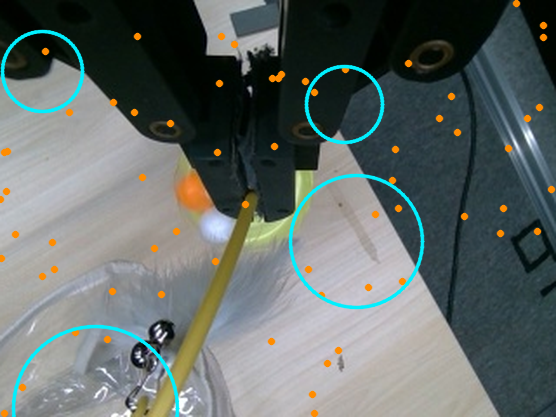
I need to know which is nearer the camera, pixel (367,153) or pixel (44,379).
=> pixel (44,379)
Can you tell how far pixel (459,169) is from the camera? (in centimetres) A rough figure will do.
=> approx. 103 centimeters
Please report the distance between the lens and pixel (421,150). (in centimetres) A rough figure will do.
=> approx. 102 centimeters
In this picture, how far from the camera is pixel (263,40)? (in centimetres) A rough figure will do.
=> approx. 34 centimeters
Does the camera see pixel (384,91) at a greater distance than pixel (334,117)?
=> yes
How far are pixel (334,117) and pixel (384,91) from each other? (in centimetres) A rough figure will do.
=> approx. 102 centimeters
